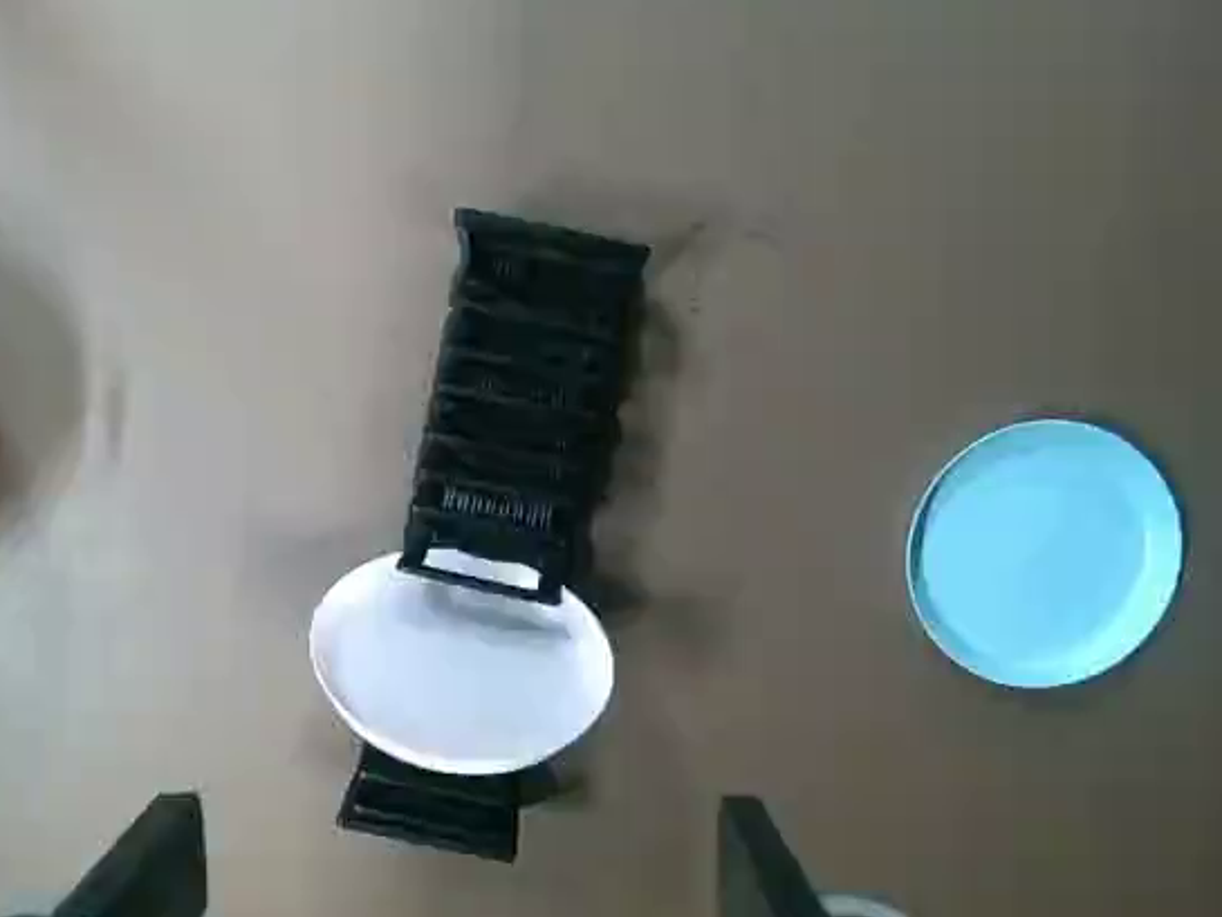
1. Check the length of the black dish rack at pixel column 534, row 371. A rough figure will do. Reply in plain English.
In the real world, the longest dimension of the black dish rack at pixel column 534, row 371 is about 216 millimeters.
2. The black dish rack at pixel column 534, row 371 — depth? A rough figure will do. Reply in plain English.
The z-distance from the camera to the black dish rack at pixel column 534, row 371 is 568 millimeters.
3. Edge to edge, how wide is the black dish rack at pixel column 534, row 371? A rough figure will do. Reply in plain English.
Side to side, the width of the black dish rack at pixel column 534, row 371 is about 130 millimeters.
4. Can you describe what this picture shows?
A view from above of a brownish-grey surface with a long black slotted rack holding a white plate, a light blue plate lying to the right, and two dark gripper fingers at the bottom edge.
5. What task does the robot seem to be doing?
Probably placing plates in a rack
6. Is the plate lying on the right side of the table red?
No, it's light blue.
